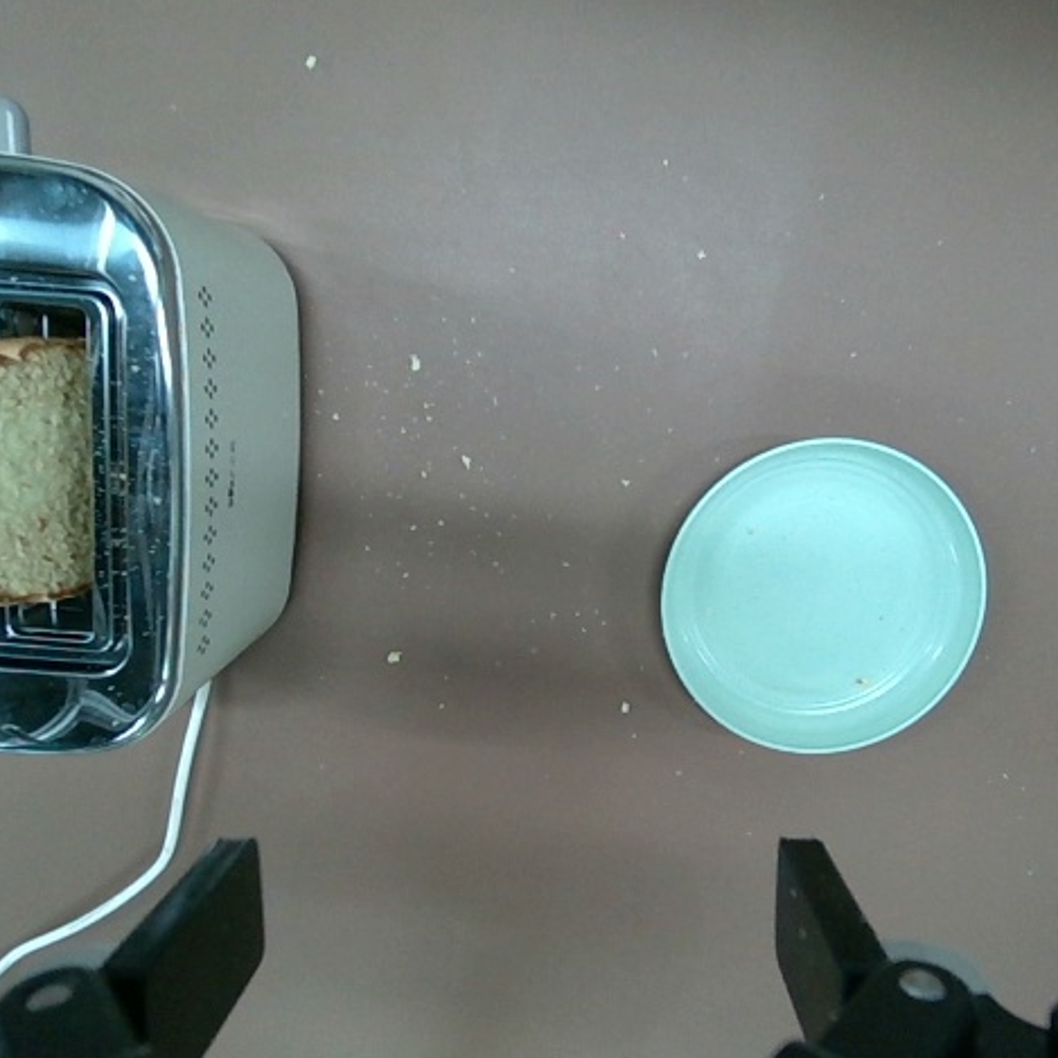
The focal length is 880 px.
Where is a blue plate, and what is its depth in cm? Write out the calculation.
Position in the image: (824, 589)
Edge pixels: (662, 595), (984, 595)
Size in pixels = 984 - 662 = 322 px
Real size ≈ 20.0 cm
Distance from the camera = focal length · real size / size in pixels = 880 · 20.0 / 322 = 54.7 cm
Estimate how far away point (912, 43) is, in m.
0.496
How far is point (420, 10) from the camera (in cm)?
48.9
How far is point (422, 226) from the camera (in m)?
0.511
